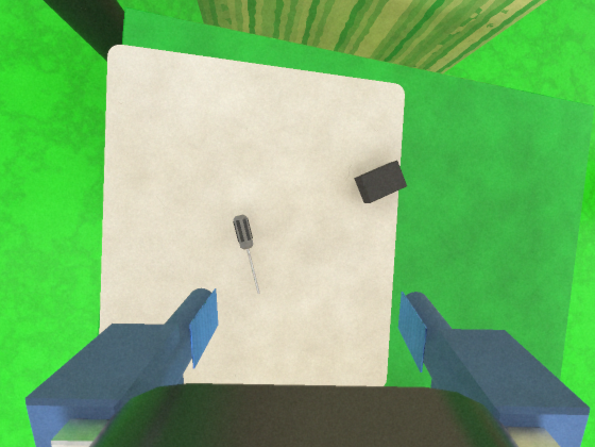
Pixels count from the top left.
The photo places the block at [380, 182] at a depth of 35.4 cm.
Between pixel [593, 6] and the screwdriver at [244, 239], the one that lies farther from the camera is pixel [593, 6].
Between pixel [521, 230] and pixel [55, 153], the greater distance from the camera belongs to pixel [55, 153].
